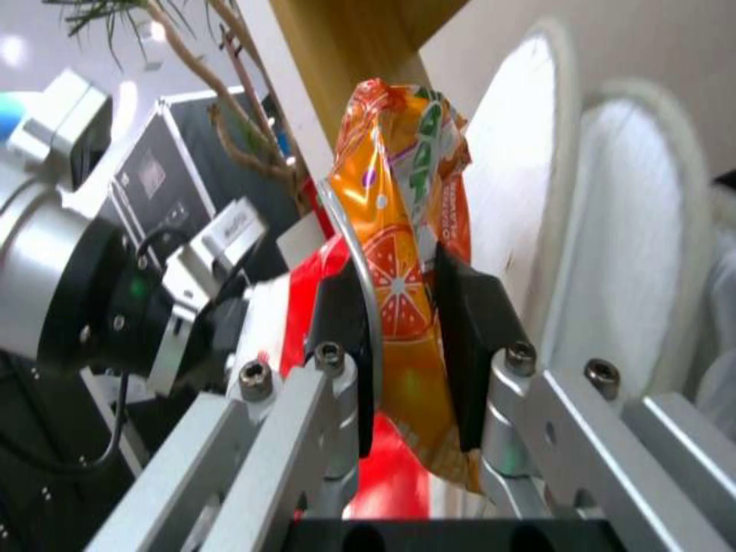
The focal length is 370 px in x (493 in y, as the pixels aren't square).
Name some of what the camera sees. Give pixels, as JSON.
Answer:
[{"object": "orange wrapper", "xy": [402, 253]}]

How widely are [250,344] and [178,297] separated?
46mm

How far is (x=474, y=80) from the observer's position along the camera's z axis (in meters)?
1.033

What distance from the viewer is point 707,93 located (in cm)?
83.4

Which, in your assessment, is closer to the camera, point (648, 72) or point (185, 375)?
point (185, 375)

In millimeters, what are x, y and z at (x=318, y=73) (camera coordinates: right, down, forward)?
(-71, -203, 499)

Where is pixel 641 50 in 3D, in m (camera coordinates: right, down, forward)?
(0.628, -0.390, 0.863)

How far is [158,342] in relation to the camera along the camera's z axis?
20.9cm

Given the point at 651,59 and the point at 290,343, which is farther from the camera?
the point at 651,59

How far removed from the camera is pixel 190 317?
209 mm

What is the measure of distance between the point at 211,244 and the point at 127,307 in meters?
0.054

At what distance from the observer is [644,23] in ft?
2.782

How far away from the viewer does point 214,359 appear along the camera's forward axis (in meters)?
0.218

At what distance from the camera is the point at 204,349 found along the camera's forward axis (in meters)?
0.219

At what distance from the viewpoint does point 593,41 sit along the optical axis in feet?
2.940

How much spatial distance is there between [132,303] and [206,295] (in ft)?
0.126

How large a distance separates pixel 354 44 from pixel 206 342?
48.7 cm
